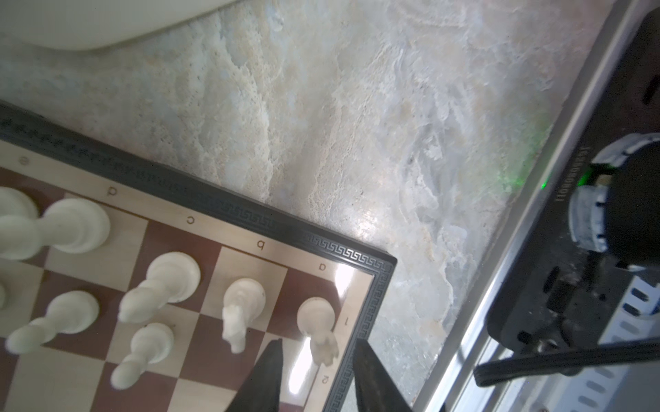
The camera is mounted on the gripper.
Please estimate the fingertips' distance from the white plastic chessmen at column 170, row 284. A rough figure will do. approximately 6 centimeters
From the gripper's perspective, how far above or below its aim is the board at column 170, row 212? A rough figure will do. 5 centimeters up
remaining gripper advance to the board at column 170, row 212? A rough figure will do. approximately 3 centimeters
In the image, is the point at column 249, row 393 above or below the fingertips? below
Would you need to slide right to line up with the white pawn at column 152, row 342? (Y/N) N
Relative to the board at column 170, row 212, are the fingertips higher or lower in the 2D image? lower
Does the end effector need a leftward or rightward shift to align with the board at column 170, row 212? left
